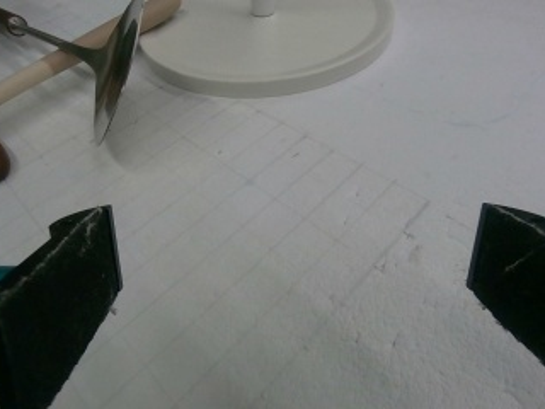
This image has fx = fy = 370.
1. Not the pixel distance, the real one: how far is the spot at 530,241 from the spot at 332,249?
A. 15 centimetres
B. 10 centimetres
B
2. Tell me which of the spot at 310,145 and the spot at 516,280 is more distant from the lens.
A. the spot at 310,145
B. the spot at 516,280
A
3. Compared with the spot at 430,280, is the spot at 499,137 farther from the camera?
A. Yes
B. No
A
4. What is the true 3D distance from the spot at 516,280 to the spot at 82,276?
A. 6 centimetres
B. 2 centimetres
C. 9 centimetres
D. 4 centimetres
C
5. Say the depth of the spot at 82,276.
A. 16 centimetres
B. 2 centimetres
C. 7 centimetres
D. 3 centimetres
C
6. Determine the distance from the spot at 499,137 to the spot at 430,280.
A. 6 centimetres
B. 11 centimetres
B
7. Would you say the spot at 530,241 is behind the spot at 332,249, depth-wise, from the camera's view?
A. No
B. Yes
A
